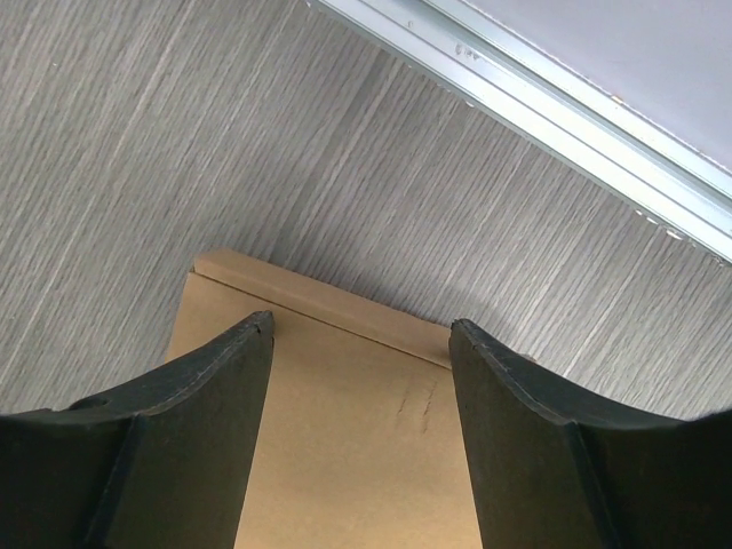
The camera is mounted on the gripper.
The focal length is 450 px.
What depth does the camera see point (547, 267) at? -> 0.20 m
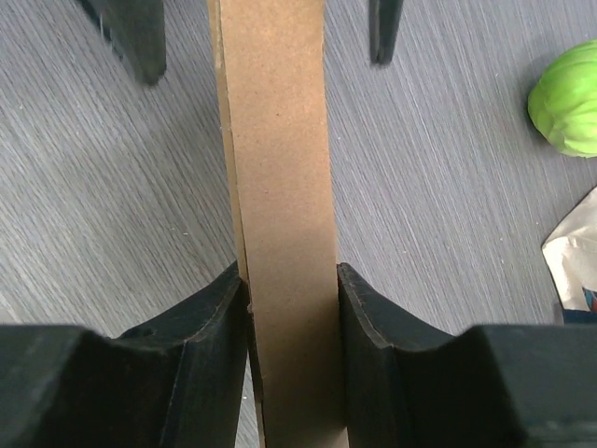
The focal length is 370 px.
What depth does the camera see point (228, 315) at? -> 0.09 m
